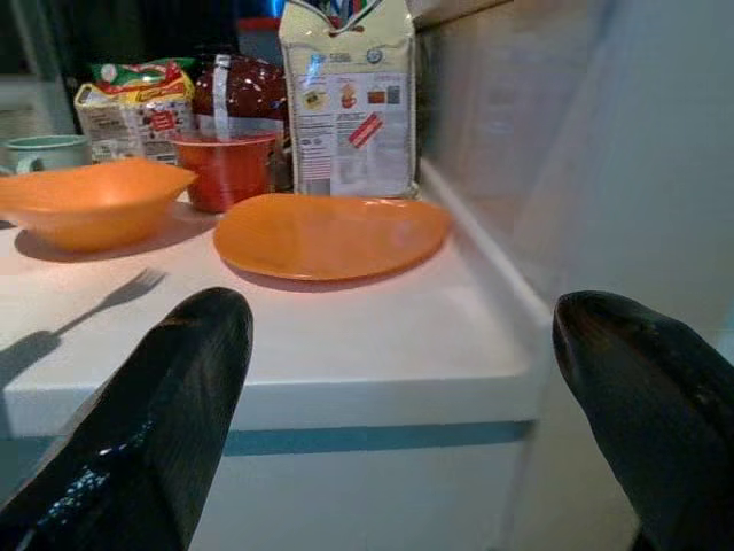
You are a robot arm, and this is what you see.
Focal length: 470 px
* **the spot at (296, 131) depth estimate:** 0.52 m
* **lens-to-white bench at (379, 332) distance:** 0.30 m
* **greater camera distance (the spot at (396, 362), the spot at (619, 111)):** the spot at (396, 362)
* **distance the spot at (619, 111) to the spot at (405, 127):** 0.34 m
